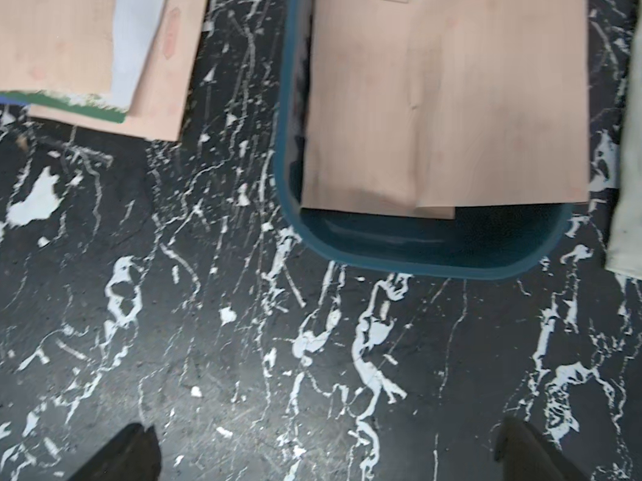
Prompt: Quick one: depth of the spot at pixel (x=333, y=5)?
Response: 0.267 m

Prompt: Depth of the spot at pixel (x=2, y=450) from the viewer?
Response: 0.279 m

Prompt: How far away from the viewer does the spot at pixel (x=191, y=376) sit?
Response: 0.280 m

Prompt: What's the straight distance from the spot at pixel (x=523, y=357) over to the spot at pixel (x=333, y=5)?
Response: 0.260 m

Prompt: The spot at pixel (x=2, y=450) to the spot at pixel (x=191, y=376), how far?
Response: 0.128 m

Prompt: Is the separation between the spot at pixel (x=35, y=191) and the camera under 0.2 m?
Response: no

Prompt: Work out how far the spot at pixel (x=523, y=357) is from the camera's viewpoint.
Response: 0.284 m

